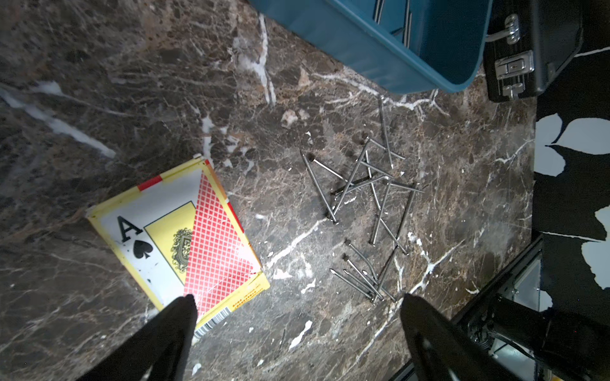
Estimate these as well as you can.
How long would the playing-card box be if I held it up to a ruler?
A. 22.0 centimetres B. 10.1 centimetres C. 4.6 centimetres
B.
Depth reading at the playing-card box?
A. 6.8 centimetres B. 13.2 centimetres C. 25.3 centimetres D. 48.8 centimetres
B.
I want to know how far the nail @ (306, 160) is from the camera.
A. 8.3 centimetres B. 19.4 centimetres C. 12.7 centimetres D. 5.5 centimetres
B.
